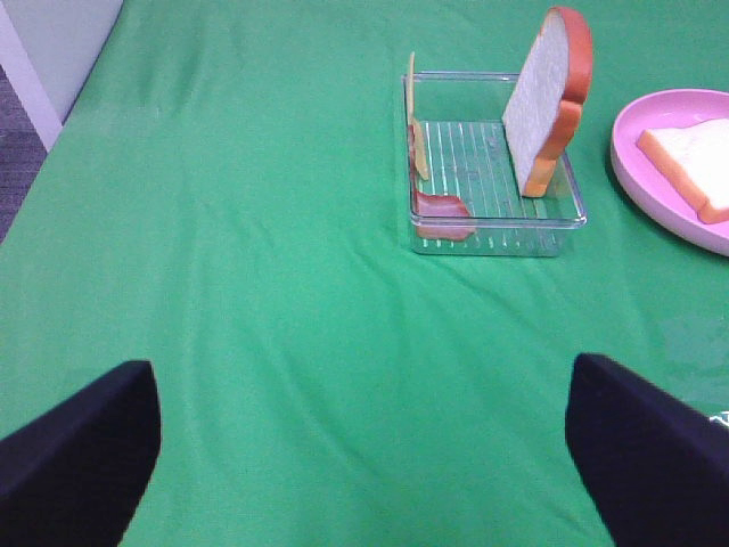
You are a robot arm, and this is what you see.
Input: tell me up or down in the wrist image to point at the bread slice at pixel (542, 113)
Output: up
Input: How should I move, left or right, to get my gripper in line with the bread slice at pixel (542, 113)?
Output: right
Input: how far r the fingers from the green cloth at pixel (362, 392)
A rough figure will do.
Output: 27 centimeters
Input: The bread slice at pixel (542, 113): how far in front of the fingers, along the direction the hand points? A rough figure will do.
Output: 37 centimeters
